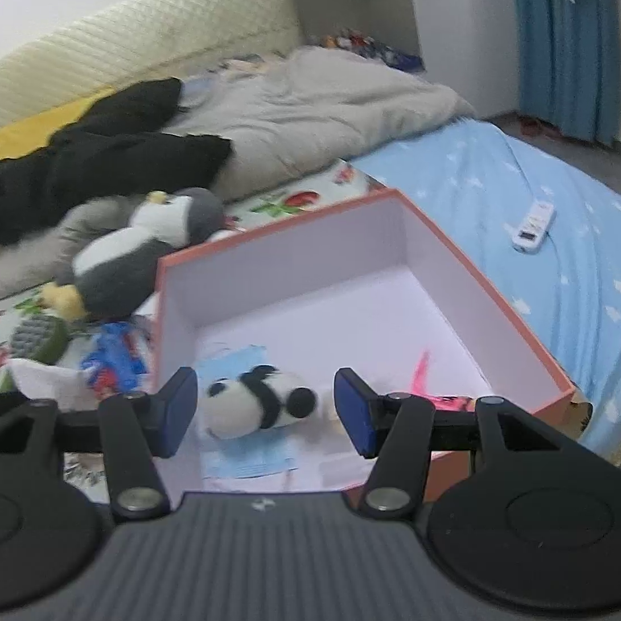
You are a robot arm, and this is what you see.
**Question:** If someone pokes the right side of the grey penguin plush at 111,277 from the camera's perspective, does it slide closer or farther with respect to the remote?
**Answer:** farther

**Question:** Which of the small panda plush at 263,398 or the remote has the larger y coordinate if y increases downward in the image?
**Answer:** the small panda plush

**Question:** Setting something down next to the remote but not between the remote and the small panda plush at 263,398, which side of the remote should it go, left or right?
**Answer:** right

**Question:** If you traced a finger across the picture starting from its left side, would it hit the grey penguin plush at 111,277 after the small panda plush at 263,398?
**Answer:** no

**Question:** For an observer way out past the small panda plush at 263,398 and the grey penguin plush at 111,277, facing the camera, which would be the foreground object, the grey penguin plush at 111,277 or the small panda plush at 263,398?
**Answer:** the grey penguin plush

